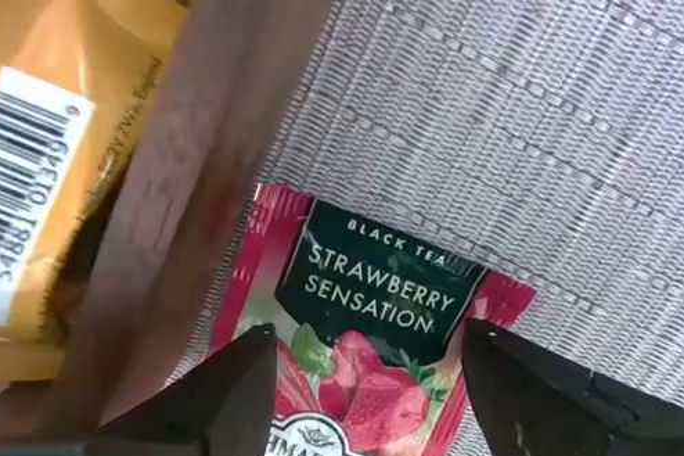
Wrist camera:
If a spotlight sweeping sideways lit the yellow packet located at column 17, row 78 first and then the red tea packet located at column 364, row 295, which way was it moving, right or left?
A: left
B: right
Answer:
B: right
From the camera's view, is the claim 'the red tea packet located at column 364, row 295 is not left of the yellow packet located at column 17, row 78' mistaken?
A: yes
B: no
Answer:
B: no
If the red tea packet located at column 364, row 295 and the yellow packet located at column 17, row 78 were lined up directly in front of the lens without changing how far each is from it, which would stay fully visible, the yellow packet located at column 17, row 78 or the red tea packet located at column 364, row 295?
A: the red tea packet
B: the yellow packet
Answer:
B: the yellow packet
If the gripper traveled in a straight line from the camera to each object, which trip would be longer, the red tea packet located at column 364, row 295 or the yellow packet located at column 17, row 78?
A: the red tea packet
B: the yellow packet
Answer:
A: the red tea packet
